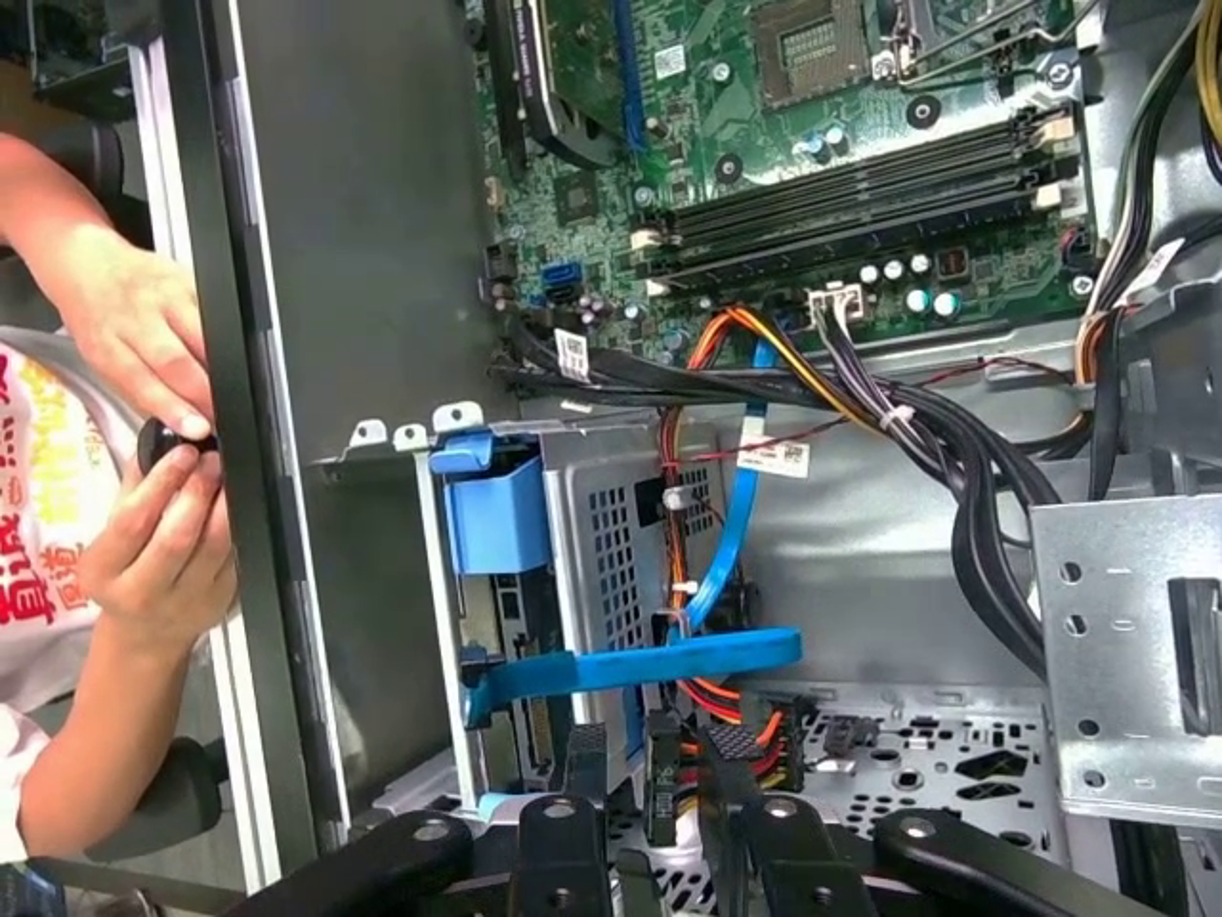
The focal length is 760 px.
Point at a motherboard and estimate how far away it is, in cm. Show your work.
Pixel: (787, 157)
Endpoints: (485, 181), (1083, 181)
Size in the image = 1083 - 485 = 598 px
Real size ≈ 24.6 cm
Distance from the camera = focal length × real size / size in the image = 760 × 24.6 / 598 = 31.3 cm
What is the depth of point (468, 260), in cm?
34.9
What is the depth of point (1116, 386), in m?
0.199
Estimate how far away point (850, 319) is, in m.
0.271
